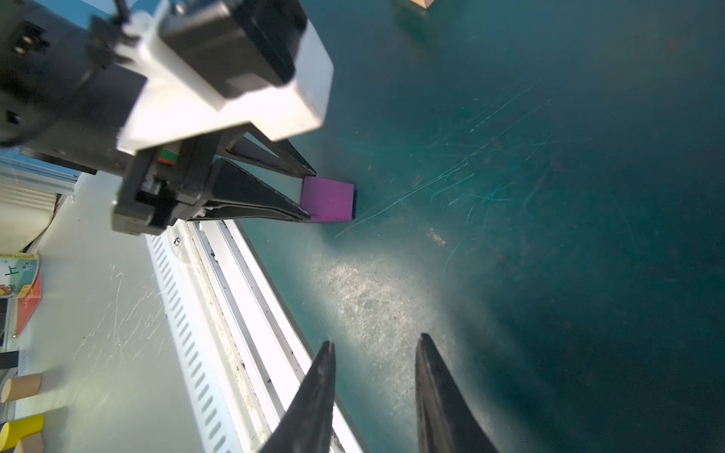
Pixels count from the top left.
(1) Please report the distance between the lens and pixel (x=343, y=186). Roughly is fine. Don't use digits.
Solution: Eight inches.
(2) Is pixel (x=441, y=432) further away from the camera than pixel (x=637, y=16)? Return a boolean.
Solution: False
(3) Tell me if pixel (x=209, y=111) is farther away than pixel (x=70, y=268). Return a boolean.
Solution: False
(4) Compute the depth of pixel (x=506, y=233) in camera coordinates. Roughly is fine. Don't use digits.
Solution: Six inches.
